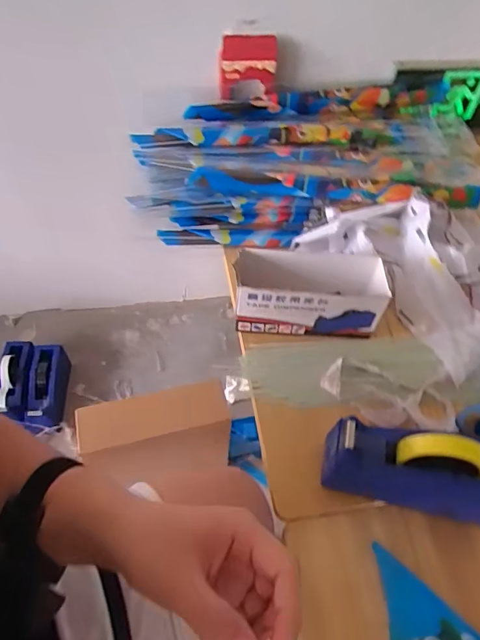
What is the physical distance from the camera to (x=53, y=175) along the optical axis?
0.870 m

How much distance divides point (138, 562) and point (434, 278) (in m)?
0.576

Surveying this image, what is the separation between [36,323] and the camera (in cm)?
129.7

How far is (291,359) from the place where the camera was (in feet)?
2.209

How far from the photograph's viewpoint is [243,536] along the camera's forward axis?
29.5 cm

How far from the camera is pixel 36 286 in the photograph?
1.135 meters

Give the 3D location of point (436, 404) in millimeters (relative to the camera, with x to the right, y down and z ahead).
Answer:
(268, 116, 631)

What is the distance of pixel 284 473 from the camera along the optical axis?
0.579 m

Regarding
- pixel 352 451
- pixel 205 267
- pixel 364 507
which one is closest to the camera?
pixel 352 451

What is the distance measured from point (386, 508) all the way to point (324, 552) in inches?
3.63

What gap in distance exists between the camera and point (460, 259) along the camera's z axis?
69.6 centimetres

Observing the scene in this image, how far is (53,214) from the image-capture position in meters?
0.950

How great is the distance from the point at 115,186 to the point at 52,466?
63.0 centimetres

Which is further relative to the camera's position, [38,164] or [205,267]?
[205,267]

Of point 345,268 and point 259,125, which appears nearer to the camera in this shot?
point 345,268

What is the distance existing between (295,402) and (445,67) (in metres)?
0.729

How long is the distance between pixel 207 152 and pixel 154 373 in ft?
1.969

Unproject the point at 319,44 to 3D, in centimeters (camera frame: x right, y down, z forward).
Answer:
(13.8, -47.9, 80.3)

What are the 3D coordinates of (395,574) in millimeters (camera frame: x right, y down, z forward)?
(175, 287, 520)

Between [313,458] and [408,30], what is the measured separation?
2.320 ft

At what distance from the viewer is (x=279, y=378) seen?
0.657 metres

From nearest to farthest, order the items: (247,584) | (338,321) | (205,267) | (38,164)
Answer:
(247,584)
(338,321)
(38,164)
(205,267)

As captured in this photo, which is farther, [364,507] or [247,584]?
[364,507]
